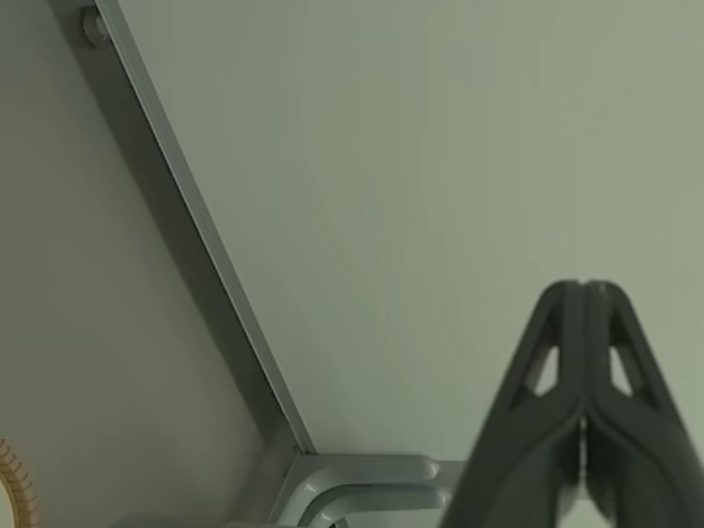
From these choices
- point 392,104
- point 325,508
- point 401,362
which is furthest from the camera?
point 325,508

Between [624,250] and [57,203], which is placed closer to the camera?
[624,250]

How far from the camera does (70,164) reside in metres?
0.718

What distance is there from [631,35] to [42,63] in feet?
1.629

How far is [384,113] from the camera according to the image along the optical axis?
2.048ft

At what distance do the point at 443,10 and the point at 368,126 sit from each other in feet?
0.415

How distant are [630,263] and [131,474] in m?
0.532

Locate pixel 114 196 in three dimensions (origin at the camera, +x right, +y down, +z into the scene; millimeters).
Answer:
(-218, -66, 770)

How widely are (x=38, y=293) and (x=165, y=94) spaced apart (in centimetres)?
19.9

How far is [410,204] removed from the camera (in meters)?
0.675

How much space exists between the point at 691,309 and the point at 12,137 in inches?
23.94

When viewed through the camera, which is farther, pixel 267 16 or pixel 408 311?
pixel 408 311

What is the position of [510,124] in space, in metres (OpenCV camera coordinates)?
(0.132, -0.118, 0.589)

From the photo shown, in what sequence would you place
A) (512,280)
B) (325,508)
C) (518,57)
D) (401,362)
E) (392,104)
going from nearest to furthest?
(518,57) < (392,104) < (512,280) < (401,362) < (325,508)

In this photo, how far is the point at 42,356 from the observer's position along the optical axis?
688mm

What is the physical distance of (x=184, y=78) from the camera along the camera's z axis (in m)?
0.671

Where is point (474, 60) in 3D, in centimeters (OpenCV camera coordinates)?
(9.7, -16.4, 56.7)

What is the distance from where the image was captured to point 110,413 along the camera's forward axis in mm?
759

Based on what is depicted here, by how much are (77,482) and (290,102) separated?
38.9 cm

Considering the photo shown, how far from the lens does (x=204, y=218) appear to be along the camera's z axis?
0.764 metres

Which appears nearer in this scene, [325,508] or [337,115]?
[337,115]

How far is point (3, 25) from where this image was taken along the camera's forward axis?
65.4cm

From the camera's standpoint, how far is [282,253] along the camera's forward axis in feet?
2.489
